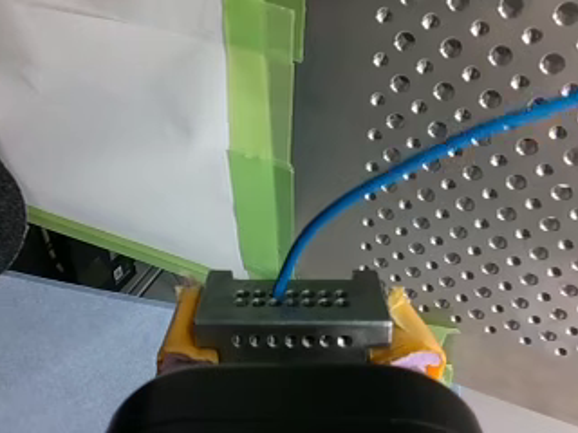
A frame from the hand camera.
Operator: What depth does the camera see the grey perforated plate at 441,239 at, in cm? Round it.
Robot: 31
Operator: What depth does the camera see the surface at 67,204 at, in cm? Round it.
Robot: 47
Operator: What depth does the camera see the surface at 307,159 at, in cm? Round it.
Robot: 31
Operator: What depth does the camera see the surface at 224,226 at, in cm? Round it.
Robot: 38
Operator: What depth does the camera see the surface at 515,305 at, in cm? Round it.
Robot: 31
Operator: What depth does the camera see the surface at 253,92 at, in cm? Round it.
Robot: 30
